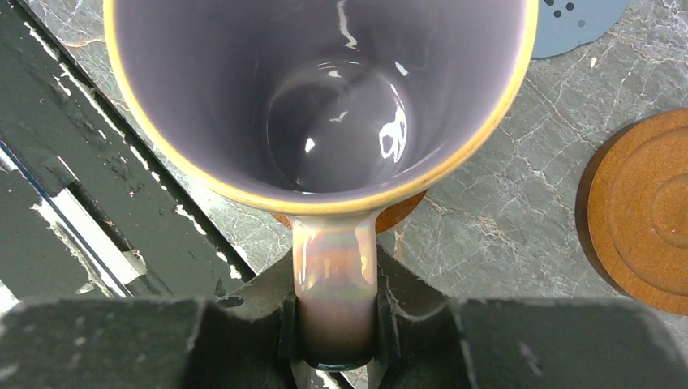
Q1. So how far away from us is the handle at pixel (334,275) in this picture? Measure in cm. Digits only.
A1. 8.4

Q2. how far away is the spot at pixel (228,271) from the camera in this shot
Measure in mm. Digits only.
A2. 206

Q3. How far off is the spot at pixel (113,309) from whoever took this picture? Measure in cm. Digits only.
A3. 3.4

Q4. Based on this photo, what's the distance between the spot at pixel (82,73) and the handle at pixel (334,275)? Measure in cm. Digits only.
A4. 22.0

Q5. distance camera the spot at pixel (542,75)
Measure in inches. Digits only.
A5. 7.7

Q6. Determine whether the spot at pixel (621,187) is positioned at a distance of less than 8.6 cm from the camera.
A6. No.

